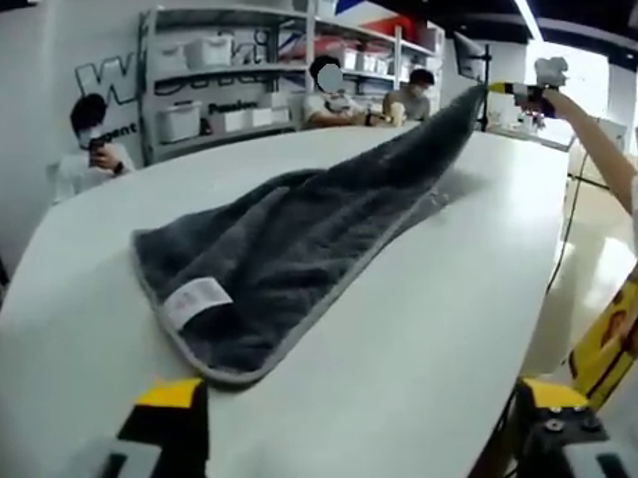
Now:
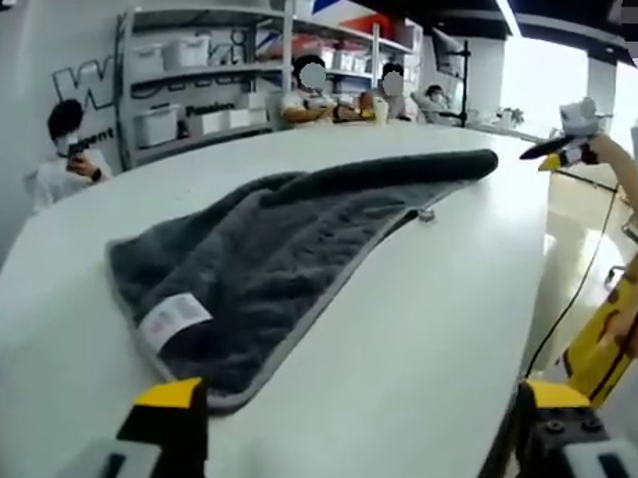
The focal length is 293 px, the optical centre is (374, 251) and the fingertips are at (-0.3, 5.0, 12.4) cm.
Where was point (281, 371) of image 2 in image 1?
[293, 354]
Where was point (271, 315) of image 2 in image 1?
[286, 301]
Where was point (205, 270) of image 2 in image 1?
[228, 258]
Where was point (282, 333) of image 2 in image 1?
[296, 318]
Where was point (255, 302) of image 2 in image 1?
[272, 289]
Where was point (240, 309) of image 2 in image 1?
[258, 295]
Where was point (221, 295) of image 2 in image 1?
[241, 281]
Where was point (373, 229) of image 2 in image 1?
[388, 224]
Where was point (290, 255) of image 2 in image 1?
[307, 248]
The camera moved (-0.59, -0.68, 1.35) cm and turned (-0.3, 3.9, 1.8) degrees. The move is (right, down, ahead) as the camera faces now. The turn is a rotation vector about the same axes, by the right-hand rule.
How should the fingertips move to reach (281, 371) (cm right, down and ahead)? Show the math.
Match in image 1: (293, 354)
Lens distortion: too large to triangulate
Depth by eye ~ 17.5 cm
Right of the camera ~ -6.1 cm
Down from the camera ~ 7.9 cm
From the fingertips = (right, down, depth) - fingertips = (-6.1, 7.9, 17.5) - (-0.3, 5.0, 12.4) = (-5.8, 2.9, 5.1) cm
Would closing now pinch that exact spot? no
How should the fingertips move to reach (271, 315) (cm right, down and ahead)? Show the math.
Match in image 1: (286, 301)
Lens distortion: too large to triangulate
Depth by eye ~ 20.3 cm
Right of the camera ~ -7.6 cm
Down from the camera ~ 4.7 cm
From the fingertips = (right, down, depth) - fingertips = (-7.6, 4.7, 20.3) - (-0.3, 5.0, 12.4) = (-7.3, -0.3, 7.9) cm
Would closing now pinch that exact spot? no
